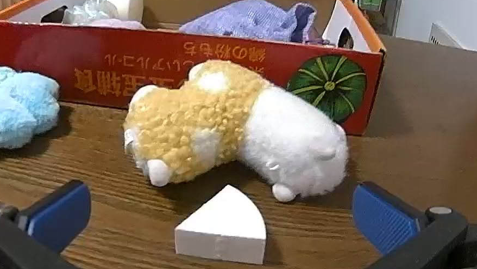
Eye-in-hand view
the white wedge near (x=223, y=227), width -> Around 4.0 cm
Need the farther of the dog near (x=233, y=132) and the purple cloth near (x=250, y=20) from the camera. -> The purple cloth
